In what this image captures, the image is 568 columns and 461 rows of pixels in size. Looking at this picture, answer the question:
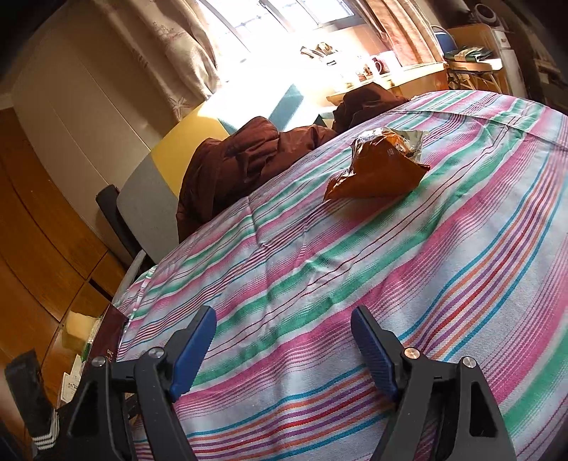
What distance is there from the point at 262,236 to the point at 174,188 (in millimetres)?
870

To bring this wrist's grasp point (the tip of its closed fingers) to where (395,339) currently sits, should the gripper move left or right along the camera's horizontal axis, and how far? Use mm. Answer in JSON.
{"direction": "right", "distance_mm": 47}

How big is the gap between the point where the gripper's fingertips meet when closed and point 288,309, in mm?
33

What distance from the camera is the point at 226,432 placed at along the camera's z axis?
0.10 meters

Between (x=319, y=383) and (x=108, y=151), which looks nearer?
(x=319, y=383)

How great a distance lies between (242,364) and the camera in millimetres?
143

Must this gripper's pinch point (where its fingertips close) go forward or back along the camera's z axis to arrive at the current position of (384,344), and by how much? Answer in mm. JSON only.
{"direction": "back", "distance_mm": 53}

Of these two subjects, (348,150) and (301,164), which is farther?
(301,164)

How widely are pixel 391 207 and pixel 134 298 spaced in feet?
1.75

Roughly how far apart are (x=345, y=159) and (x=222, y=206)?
26.3 cm

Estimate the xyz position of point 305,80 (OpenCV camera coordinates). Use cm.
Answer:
(11.0, -82.7, 83.2)

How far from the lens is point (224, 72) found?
801mm

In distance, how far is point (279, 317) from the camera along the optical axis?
159 mm

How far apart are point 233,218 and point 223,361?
268 mm

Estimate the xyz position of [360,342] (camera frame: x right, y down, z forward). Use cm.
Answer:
(3.8, 4.6, 9.7)

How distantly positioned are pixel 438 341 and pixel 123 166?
61.51 inches

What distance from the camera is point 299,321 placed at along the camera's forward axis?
5.75 inches

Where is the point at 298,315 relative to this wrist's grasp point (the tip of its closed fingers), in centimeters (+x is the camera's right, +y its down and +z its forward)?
(1.0, 1.1, 2.2)

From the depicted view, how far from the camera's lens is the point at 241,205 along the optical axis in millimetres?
399

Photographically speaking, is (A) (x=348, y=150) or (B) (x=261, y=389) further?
(A) (x=348, y=150)

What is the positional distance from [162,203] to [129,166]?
0.49 meters

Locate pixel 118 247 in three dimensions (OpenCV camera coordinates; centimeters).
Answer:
(-124.8, -1.2, 131.6)

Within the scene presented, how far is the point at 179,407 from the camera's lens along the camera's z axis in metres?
0.13

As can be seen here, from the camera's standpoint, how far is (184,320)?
0.775ft

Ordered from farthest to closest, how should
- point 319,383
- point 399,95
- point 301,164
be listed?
1. point 399,95
2. point 301,164
3. point 319,383

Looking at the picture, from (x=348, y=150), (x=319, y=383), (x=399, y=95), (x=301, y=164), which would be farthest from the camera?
(x=399, y=95)

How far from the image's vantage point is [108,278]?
1162 millimetres
